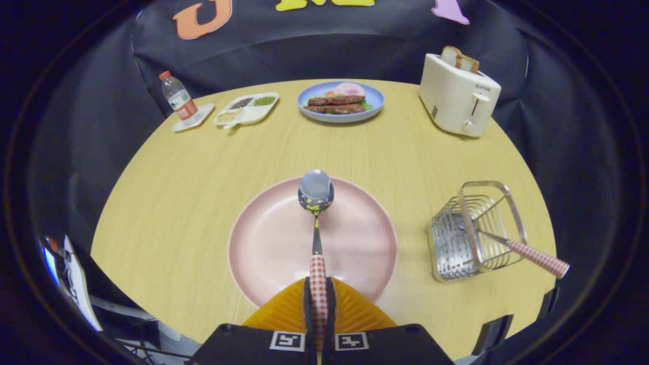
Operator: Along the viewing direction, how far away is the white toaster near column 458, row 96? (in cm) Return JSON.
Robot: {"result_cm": 27}
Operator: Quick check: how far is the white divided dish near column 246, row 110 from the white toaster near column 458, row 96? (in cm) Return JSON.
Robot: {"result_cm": 48}
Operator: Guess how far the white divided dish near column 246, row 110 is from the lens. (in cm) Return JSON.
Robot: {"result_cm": 44}
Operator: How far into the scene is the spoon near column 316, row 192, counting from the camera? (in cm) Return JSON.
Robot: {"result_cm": 18}
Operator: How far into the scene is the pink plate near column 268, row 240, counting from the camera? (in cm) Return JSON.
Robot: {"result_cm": 23}
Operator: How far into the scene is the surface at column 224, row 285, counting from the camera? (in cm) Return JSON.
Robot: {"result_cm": 20}
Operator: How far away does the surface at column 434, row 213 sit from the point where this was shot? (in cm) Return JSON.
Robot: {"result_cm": 25}
